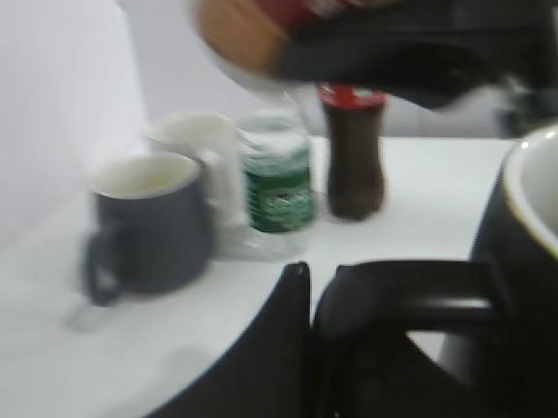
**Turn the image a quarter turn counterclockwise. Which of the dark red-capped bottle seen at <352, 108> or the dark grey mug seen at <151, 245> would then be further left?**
the dark red-capped bottle

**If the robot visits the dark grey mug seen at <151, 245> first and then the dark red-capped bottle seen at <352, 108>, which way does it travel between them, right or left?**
right

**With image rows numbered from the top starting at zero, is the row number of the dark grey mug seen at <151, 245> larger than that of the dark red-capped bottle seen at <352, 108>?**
yes

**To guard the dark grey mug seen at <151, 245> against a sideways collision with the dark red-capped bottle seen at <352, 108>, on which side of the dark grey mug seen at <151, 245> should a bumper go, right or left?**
right

